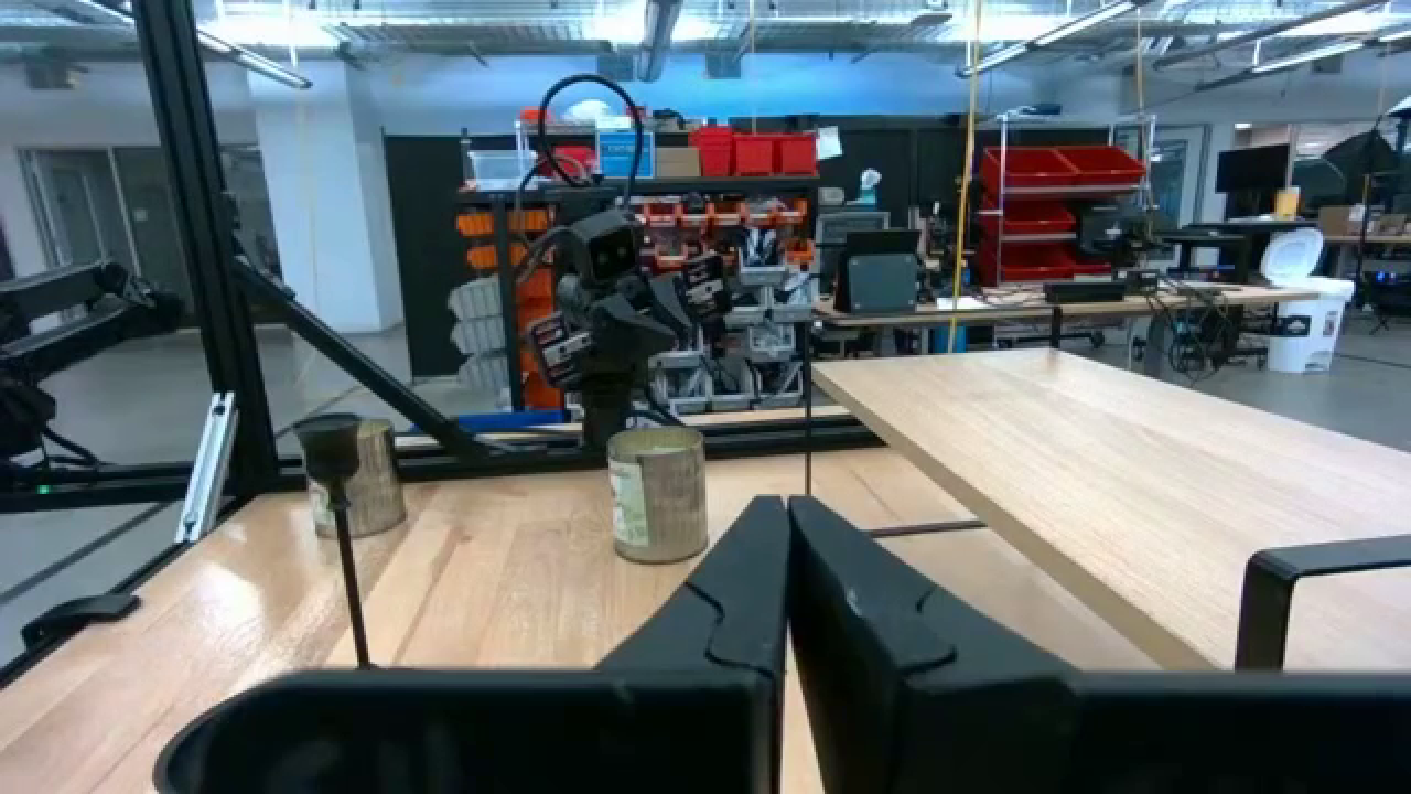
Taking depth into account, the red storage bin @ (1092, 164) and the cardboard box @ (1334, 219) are 155.8cm apart.
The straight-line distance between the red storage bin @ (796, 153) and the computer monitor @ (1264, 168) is 392.6cm.
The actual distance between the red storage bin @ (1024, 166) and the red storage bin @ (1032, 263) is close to 71.9cm.
